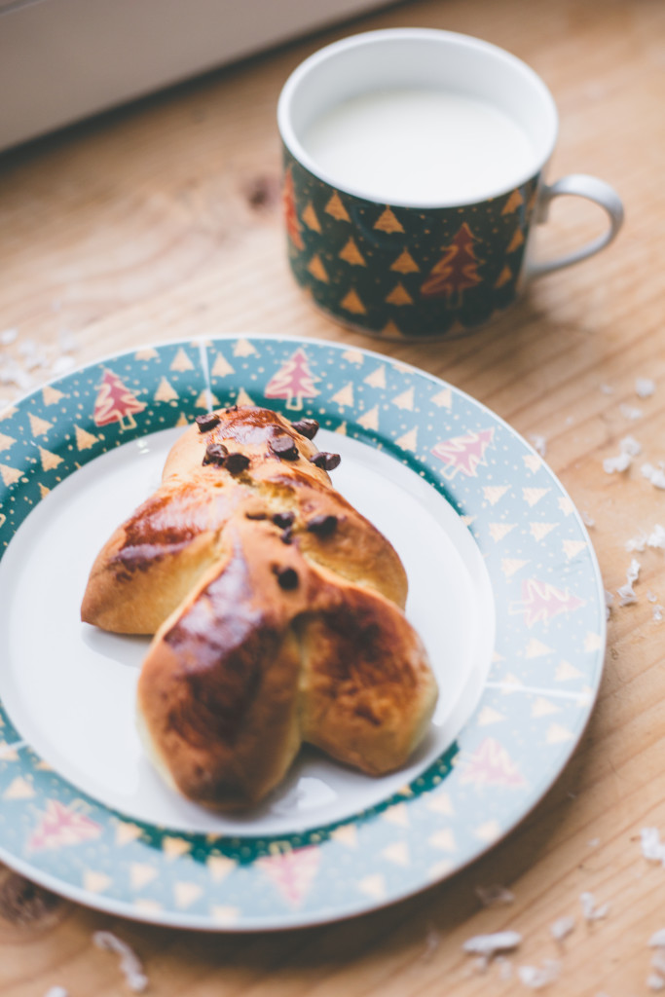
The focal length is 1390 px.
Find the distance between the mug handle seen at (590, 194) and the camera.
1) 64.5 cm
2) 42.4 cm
2) 42.4 cm
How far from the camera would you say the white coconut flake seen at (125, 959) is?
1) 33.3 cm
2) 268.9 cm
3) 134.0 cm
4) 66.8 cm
1) 33.3 cm
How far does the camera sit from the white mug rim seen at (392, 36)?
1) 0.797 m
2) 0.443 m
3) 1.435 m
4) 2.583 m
2) 0.443 m
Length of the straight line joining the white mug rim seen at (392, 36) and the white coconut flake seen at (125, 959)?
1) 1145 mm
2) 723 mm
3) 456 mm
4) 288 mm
4) 288 mm
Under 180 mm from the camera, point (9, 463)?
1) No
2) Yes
1) No
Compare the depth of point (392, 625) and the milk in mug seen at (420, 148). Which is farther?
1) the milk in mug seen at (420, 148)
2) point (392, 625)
1) the milk in mug seen at (420, 148)
